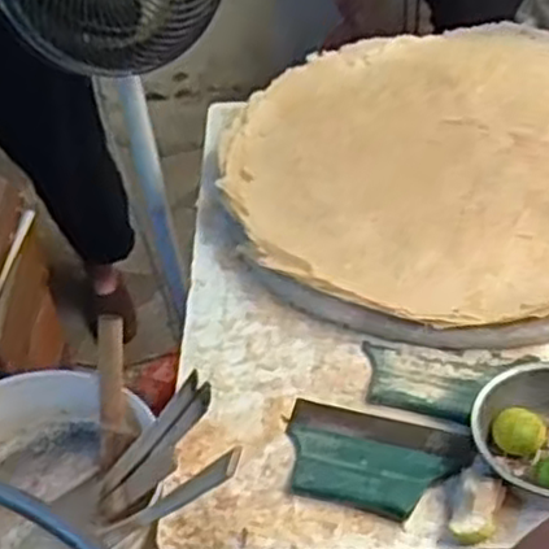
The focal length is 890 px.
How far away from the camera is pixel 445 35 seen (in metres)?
1.39

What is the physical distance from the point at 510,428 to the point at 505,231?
29.4 centimetres

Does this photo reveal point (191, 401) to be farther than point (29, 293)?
No

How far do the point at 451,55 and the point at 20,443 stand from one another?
828 millimetres

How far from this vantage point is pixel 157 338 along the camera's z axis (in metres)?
1.90

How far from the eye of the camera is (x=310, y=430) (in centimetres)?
93.5

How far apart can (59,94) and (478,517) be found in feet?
3.81

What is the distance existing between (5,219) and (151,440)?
860mm

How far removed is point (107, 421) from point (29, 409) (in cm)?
9.2

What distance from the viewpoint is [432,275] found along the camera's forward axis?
1032mm

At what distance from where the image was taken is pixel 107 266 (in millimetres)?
2068

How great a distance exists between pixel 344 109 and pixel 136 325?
2.943ft

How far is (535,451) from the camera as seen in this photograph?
87.6 cm

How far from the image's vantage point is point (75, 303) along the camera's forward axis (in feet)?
6.74

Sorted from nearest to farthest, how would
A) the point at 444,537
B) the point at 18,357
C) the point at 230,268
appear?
the point at 444,537, the point at 230,268, the point at 18,357

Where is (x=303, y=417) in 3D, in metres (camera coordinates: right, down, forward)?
(0.032, 0.157, 0.955)

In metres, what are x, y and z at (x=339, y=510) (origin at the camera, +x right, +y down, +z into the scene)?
(0.064, 0.233, 0.850)

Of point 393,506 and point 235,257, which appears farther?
point 235,257

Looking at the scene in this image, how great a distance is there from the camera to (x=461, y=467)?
2.828 ft

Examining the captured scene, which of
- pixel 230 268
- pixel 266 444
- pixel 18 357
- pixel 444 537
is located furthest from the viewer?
pixel 18 357

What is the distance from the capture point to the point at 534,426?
878mm

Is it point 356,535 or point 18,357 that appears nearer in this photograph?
point 356,535

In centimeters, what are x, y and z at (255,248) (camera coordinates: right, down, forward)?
(-2.3, -2.9, 111.9)
